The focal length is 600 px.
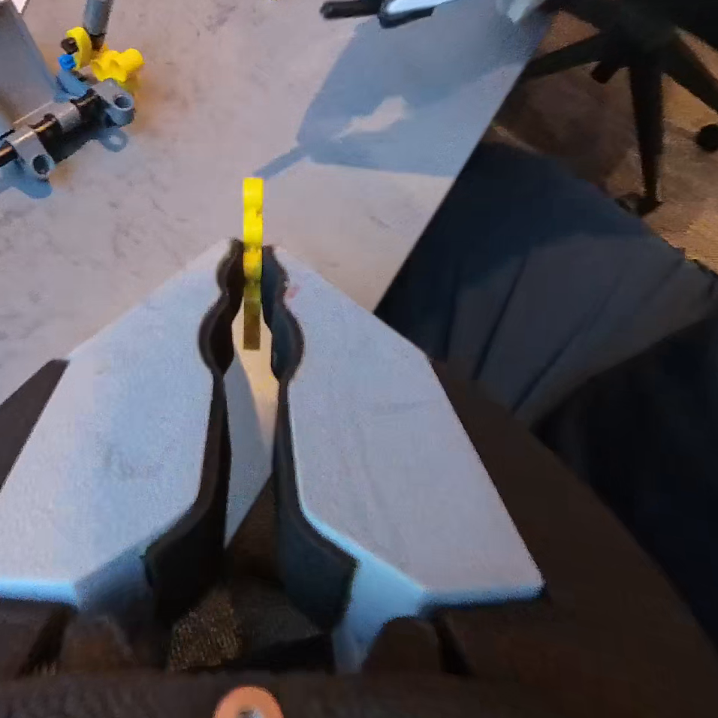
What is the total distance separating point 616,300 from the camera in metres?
0.359

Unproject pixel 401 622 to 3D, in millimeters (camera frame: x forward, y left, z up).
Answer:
(65, -3, -26)

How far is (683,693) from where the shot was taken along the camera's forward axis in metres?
0.065

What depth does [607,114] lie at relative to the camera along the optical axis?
1.401m

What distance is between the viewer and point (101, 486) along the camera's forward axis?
7.2 centimetres

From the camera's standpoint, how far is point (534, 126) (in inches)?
51.59

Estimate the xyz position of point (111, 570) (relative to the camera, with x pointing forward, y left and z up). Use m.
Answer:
(0.064, 0.027, -0.023)

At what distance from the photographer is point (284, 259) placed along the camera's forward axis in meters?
0.120

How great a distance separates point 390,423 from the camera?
88mm

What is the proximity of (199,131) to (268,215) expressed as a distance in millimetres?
40

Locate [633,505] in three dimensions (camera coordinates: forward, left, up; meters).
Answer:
(0.231, -0.089, -0.048)

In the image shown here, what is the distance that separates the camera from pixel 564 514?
3.12 inches

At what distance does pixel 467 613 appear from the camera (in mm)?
68
